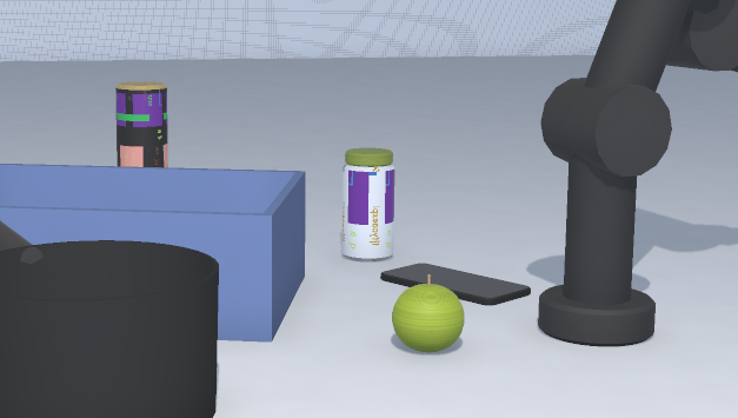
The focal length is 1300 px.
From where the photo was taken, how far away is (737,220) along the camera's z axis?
1.821 meters

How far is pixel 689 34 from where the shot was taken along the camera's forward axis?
49.36 inches

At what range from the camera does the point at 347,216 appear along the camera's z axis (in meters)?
1.530

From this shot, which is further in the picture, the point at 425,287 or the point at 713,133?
the point at 713,133

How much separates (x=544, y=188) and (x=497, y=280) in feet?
2.154

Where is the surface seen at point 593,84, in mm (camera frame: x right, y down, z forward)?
(208, -115, 1206)

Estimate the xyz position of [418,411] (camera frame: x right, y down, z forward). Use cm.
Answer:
(3.9, 16.0, 102.8)

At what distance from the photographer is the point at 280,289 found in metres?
1.259

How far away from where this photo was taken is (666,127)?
119.9 cm

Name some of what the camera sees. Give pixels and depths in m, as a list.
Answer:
- can (141, 124): 1.642 m
- pot (82, 347): 0.904 m
- jar (367, 205): 1.515 m
- phone (458, 283): 1.408 m

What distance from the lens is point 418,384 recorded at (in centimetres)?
109.4

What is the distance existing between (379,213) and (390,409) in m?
0.512

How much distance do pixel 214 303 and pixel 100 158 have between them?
1376 mm

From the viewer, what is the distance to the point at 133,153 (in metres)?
1.649

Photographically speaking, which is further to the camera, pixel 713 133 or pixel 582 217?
pixel 713 133

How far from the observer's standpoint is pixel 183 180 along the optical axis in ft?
4.726

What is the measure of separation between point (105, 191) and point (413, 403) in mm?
551
